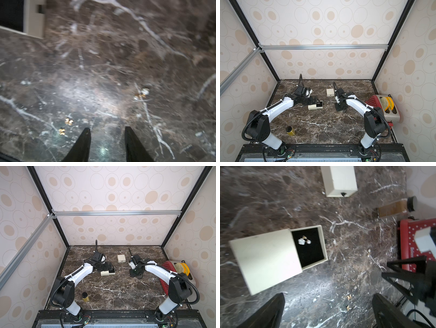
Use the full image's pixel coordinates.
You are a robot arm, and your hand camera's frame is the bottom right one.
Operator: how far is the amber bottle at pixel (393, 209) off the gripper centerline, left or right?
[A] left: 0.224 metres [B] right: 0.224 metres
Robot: [B]
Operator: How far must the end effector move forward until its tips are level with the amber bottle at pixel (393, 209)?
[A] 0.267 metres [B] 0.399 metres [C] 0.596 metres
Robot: [A]
